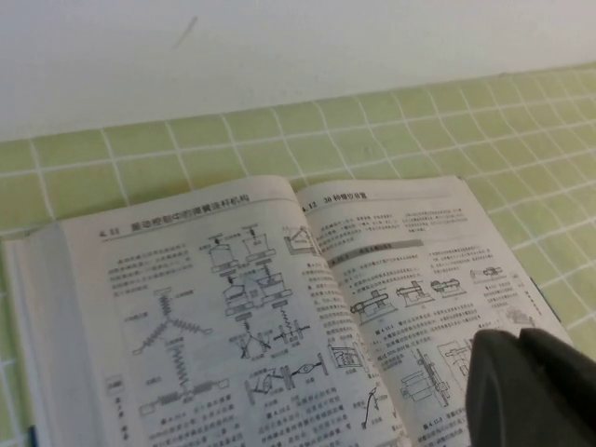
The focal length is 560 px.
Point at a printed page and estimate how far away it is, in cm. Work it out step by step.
Location: (224, 340)
Endpoints: (91, 359), (346, 307)
Apparent size = √((346 - 91)² + (359 - 307)²) = 260 px
Actual size ≈ 16.9 cm
Depth = focal length · actual size / apparent size = 560 · 16.9 / 260 = 36.4 cm
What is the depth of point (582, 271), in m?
0.561
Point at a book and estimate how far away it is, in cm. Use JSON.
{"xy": [245, 312], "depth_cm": 36.0}
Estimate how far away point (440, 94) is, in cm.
65.7
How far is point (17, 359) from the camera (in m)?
0.323
